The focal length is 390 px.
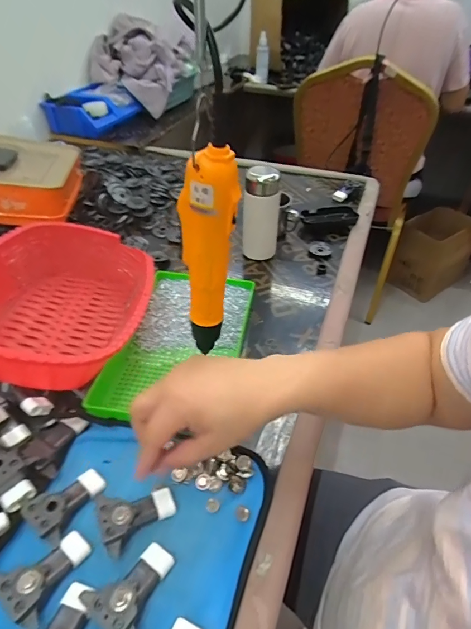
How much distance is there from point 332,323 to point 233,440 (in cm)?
30.5

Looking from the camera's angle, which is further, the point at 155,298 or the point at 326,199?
the point at 326,199

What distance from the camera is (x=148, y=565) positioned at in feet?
1.02

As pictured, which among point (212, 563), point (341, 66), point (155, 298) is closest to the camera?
point (212, 563)

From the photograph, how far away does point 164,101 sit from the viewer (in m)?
1.22

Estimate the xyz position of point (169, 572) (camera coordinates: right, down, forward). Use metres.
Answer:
(-0.054, 0.212, 0.318)

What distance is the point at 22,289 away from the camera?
0.52m

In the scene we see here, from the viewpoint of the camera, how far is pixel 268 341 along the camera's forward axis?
1.726 feet

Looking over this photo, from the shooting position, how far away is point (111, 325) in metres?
0.51

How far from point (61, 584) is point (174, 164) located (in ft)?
2.98

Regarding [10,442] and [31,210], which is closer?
[10,442]

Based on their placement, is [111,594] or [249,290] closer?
[111,594]

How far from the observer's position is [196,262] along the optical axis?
0.32 meters

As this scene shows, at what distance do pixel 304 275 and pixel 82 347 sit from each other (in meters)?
0.36

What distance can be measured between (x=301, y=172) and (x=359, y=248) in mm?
383

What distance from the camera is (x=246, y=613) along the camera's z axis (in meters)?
0.30

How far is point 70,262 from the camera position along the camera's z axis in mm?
568

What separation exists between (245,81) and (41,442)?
1822 mm

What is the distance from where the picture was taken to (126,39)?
3.946 ft

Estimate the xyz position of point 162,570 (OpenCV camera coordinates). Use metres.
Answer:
(-0.059, 0.206, 0.311)

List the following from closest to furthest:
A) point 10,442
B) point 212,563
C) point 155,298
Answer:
1. point 212,563
2. point 10,442
3. point 155,298

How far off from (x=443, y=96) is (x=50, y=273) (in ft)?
5.28

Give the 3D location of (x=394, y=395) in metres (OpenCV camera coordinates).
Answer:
(0.148, 0.075, 0.360)
